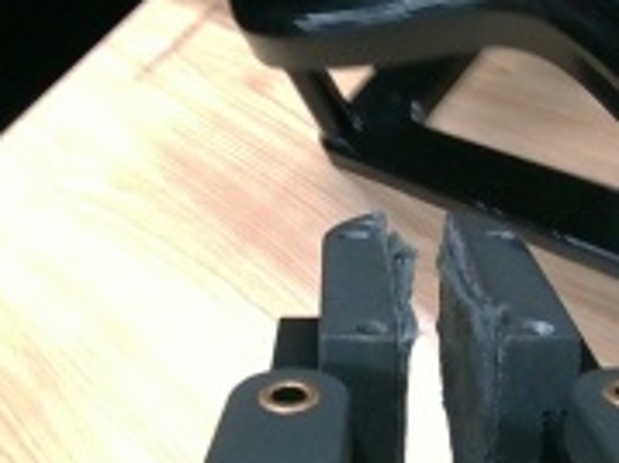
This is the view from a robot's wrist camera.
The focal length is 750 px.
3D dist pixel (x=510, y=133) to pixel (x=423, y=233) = 2.3 in
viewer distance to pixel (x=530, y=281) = 3.5 in
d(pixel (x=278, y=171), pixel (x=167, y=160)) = 3.1 in
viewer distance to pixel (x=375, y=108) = 13.7 in
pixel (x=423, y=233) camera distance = 12.2 in
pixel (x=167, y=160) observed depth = 16.5 in
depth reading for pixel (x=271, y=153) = 15.0 in
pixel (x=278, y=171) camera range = 14.7 in
